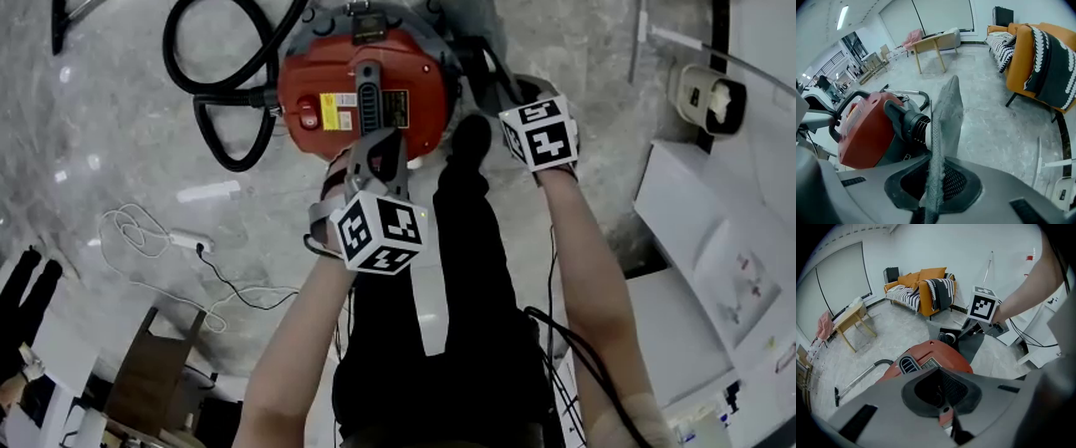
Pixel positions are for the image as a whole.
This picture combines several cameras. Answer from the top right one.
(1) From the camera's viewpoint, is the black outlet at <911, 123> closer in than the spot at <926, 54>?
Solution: yes
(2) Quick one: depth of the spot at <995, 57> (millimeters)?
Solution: About 539 millimeters.
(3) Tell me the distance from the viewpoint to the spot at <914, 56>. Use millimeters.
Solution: The depth is 2273 millimeters.
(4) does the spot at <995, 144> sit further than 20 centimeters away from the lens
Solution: yes
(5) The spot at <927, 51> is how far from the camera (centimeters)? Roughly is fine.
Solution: 226 centimeters.
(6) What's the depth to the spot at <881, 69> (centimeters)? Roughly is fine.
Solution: Looks like 290 centimeters.
